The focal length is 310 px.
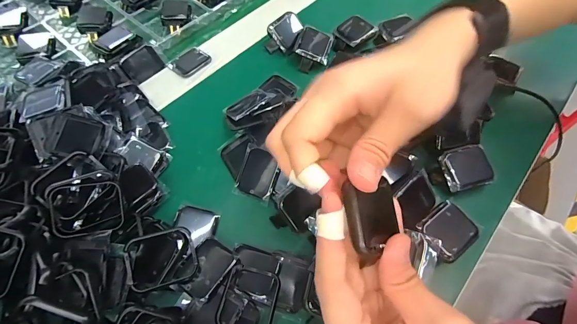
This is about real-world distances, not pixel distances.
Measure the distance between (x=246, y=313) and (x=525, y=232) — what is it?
36.5cm

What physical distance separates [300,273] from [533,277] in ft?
0.91

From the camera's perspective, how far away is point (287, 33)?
13.14 inches

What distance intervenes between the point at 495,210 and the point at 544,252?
0.559 ft

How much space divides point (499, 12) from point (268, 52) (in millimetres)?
218

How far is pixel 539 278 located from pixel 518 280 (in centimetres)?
2.1

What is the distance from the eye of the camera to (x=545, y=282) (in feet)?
1.07

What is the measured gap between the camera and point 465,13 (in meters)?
0.20

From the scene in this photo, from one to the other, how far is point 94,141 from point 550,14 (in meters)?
0.38

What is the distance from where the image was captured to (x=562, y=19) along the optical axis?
254mm

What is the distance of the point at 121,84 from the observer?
0.30 m

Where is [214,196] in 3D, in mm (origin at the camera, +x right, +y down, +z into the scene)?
(-61, 29, 256)

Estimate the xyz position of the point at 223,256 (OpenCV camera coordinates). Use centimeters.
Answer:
(-4.8, 7.0, 22.7)

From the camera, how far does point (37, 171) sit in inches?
8.90

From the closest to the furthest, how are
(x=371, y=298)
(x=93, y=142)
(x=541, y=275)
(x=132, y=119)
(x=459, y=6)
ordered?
(x=371, y=298)
(x=459, y=6)
(x=93, y=142)
(x=132, y=119)
(x=541, y=275)

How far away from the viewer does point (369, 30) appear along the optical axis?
1.123 ft

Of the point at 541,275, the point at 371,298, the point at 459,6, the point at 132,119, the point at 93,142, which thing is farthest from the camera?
the point at 541,275

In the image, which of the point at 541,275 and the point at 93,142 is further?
the point at 541,275

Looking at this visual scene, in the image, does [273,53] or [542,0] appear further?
[273,53]

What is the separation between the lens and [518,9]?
0.822ft

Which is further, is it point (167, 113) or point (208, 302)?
point (167, 113)

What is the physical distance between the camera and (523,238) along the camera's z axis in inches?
14.86

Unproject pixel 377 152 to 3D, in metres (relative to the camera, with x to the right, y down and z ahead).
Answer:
(0.046, -0.005, 0.159)
